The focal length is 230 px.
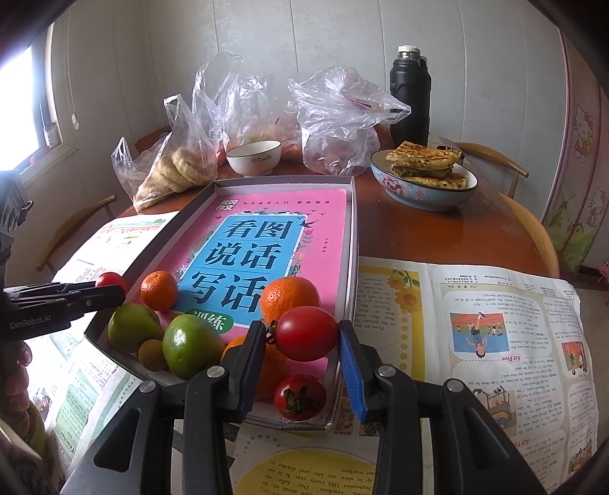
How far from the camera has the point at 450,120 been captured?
0.780 meters

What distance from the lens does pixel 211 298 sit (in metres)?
0.204

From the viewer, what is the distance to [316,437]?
120mm

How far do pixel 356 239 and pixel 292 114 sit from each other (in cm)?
38.2

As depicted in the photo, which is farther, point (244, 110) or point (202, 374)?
point (244, 110)

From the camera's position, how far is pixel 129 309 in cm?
15.0

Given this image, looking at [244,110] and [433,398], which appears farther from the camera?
[244,110]

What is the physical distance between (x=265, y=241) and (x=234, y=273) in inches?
2.18

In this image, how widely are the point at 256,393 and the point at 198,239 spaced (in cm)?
22.1

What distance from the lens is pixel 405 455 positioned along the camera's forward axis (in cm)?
4.0

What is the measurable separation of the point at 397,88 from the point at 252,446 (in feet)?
2.091

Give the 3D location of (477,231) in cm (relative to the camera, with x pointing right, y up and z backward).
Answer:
(25.2, 5.0, -26.4)

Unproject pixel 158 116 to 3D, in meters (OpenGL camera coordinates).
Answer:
(-0.871, 0.907, -1.003)

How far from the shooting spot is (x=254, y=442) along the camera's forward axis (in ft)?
0.390

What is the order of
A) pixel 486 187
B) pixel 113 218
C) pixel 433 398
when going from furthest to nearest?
pixel 113 218 > pixel 486 187 > pixel 433 398

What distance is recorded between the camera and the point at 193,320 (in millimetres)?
141

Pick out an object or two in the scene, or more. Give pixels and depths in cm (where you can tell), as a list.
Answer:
- black flask [410,102]: 39.1 cm
- pink book [266,236]: 26.7 cm
- shallow grey tray [351,243]
- white bowl [254,157]: 39.0 cm
- small yellowish fruit [152,354]: 13.8 cm

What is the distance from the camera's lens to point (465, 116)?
0.733m
